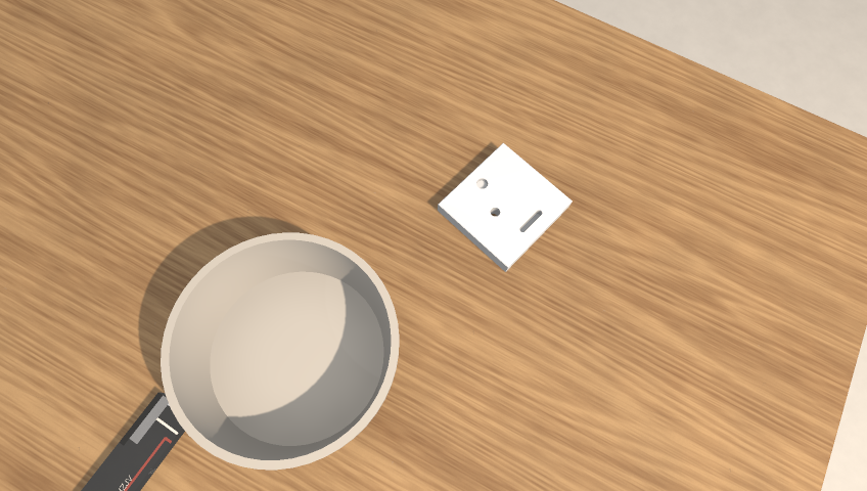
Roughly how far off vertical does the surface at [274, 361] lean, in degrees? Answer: around 90°
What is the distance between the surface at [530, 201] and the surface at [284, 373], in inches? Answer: around 8.5 inches
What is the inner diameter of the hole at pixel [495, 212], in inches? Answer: around 0.3 inches
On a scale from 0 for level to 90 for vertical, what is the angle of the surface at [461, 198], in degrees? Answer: around 0°
